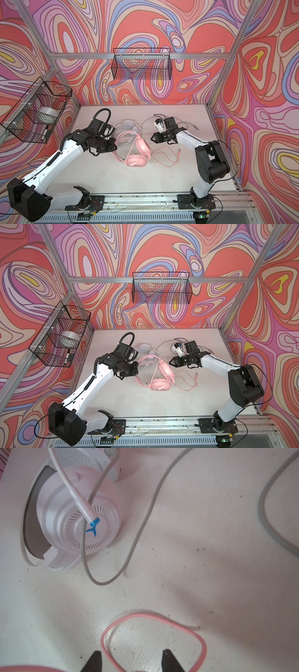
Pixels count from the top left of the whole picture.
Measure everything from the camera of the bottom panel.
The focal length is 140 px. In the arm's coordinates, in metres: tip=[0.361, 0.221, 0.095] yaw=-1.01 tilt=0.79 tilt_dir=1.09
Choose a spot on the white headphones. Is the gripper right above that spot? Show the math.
White headphones: pixel (77, 521)
Going straight down, the gripper lands at: (162, 634)
Error right in the image ~ -0.065 m
Error up in the image ~ 0.113 m
Image right, in the arm's axes = (cos(yaw), sin(yaw)) = (cos(-1.01), sin(-1.01)) = (0.532, -0.847)
Image up, in the arm's axes = (-sin(yaw), cos(yaw)) = (0.847, 0.532)
Move = error right * image right + error up * image up = -0.065 * (0.532, -0.847) + 0.113 * (0.847, 0.532) = (0.061, 0.115) m
Target = tip + move = (0.361, 0.221) + (0.061, 0.115) = (0.422, 0.336) m
Distance to move = sqrt(0.061**2 + 0.115**2) = 0.130 m
Lined up (within 0.02 m)? 0.130 >= 0.02, so no
